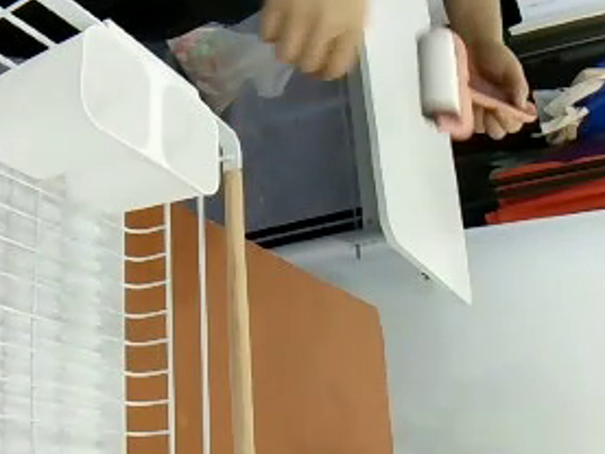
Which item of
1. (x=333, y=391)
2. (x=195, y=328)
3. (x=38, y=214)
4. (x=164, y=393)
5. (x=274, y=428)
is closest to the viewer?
(x=38, y=214)

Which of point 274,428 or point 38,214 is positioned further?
point 274,428

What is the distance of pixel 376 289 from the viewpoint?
2114mm

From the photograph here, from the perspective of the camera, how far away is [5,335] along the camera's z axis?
536 mm

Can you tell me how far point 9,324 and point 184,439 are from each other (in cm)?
23.3

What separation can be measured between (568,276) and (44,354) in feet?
5.297

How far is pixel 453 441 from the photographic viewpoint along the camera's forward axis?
1920 mm

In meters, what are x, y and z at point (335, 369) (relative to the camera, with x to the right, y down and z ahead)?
(0.046, 0.195, 1.072)

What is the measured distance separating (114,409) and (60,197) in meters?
0.181

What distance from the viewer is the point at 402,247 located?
1.443 meters

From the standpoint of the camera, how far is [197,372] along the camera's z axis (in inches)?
29.72

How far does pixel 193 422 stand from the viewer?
73.1 cm

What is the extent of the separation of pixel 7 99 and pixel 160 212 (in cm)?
28.1

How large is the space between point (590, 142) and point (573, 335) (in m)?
1.930

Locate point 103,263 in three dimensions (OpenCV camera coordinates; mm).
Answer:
(-169, 29, 661)

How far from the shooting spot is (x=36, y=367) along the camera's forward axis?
0.557 m

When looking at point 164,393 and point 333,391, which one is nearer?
point 164,393

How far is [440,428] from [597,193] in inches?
52.66

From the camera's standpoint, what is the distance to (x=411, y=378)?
2.005 metres

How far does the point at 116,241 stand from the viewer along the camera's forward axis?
2.247 feet

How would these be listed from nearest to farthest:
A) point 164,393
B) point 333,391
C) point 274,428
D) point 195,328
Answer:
1. point 164,393
2. point 195,328
3. point 274,428
4. point 333,391

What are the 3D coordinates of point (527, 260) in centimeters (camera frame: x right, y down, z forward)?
(57.9, 7.8, 198.6)
